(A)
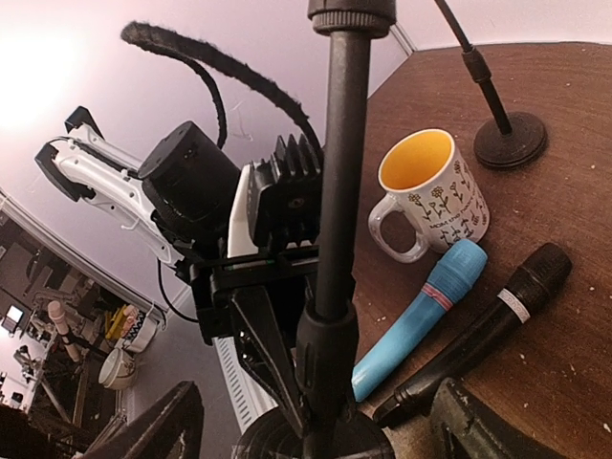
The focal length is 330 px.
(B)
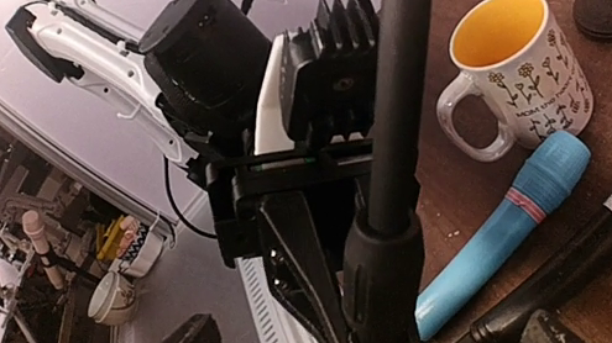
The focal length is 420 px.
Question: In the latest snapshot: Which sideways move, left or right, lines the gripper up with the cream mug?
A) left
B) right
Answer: B

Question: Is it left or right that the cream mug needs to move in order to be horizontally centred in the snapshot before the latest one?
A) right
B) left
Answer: B

